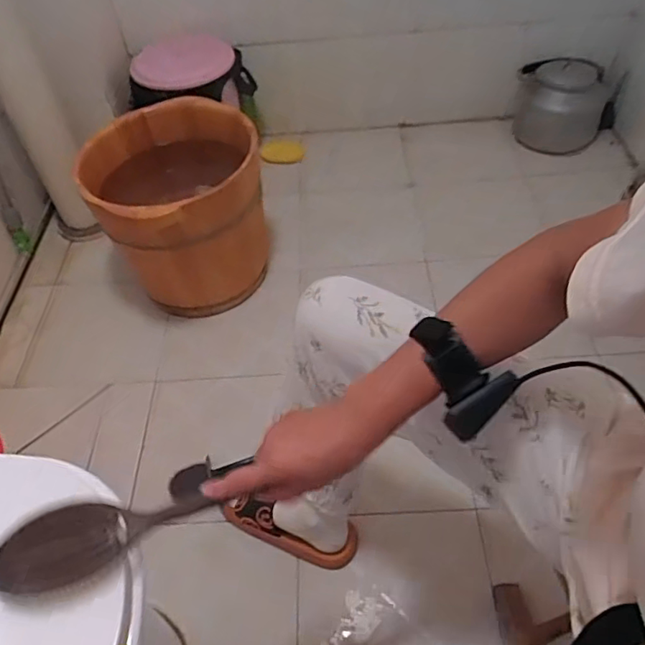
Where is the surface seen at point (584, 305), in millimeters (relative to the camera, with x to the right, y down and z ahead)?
(150, -10, 321)

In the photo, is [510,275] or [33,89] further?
[33,89]

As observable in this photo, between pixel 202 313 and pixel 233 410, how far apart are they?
0.908ft

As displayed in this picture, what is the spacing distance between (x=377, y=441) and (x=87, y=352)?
90.5 cm

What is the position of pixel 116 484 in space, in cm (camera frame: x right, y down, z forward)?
(-35.7, 28.1, 97.4)

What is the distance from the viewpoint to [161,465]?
99.6 cm

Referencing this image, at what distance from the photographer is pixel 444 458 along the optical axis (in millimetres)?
604

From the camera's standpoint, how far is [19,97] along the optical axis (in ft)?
4.104

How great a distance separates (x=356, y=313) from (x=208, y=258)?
0.614m

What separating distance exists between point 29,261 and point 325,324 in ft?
3.448

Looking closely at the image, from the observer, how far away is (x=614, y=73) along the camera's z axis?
151.4 centimetres

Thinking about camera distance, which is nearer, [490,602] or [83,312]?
[490,602]

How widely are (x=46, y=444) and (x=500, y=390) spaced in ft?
2.781

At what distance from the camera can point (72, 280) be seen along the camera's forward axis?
1.360 metres

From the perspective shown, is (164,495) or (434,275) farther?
(434,275)

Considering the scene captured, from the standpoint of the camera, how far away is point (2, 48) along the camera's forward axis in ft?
3.885

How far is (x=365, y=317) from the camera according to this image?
0.590m

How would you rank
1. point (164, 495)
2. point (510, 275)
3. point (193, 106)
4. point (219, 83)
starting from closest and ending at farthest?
point (510, 275) → point (164, 495) → point (193, 106) → point (219, 83)

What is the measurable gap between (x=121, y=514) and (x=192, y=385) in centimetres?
60.3

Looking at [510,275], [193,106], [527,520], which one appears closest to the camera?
[510,275]

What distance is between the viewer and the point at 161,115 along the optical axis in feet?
3.718

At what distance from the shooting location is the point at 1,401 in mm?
1119

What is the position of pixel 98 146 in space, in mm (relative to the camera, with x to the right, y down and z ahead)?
(-448, -350, 1119)
